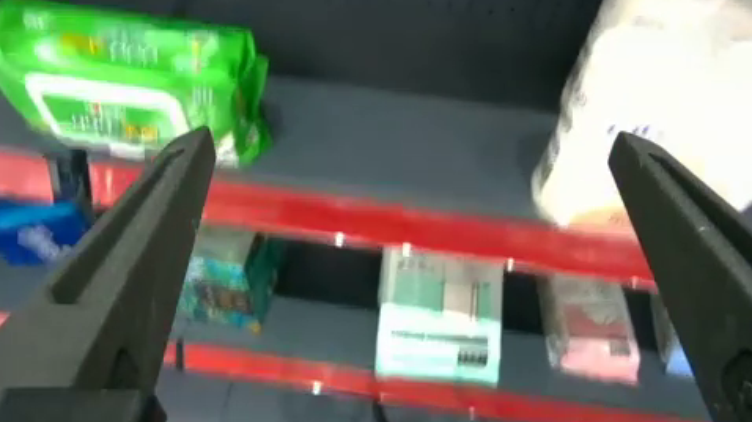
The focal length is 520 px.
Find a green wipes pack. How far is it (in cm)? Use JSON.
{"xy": [118, 77], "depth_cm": 36.4}
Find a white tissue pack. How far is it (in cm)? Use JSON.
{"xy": [693, 84], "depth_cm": 30.6}
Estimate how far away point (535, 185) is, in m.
0.442
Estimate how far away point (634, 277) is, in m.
0.437
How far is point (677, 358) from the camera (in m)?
0.765
